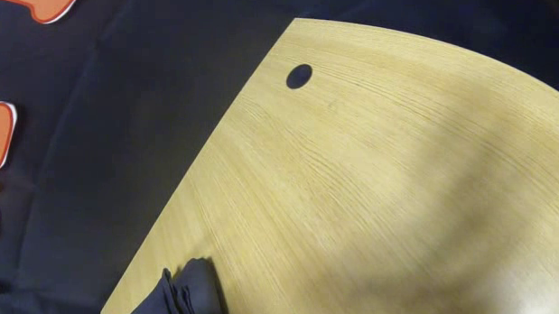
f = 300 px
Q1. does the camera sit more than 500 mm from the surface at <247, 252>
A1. no

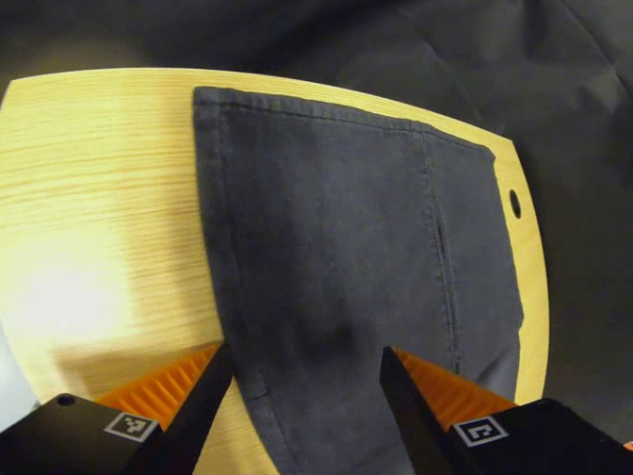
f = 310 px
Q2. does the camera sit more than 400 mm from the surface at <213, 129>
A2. no

